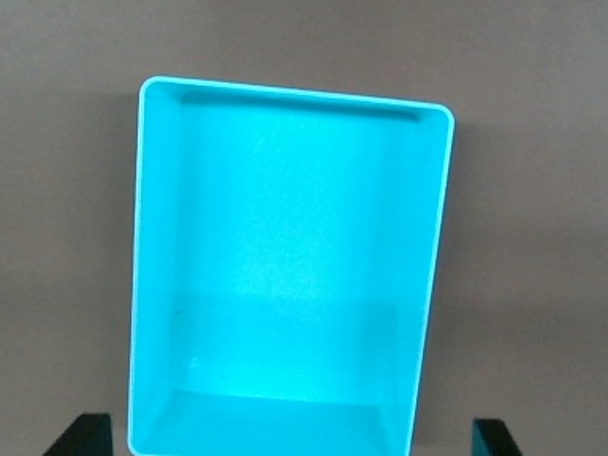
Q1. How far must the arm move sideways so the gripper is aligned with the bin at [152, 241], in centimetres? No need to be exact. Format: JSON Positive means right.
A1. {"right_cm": -14}

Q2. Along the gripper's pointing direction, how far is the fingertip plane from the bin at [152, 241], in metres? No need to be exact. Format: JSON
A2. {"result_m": 0.34}

